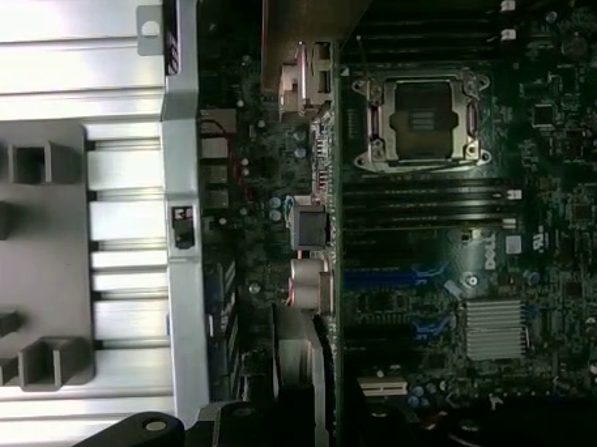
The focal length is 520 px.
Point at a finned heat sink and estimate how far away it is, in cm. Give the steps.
Location: (495, 327)
Endpoints: (492, 300), (495, 360)
Span in pixels = √((495 - 492)² + (360 - 300)²) = 60 px
Actual span ≈ 4.5 cm
Distance from the camera = focal length × actual span / span in pixels = 520 × 4.5 / 60 = 39.0 cm
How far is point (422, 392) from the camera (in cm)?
38.6
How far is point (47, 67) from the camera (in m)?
0.40
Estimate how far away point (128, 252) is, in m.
0.41
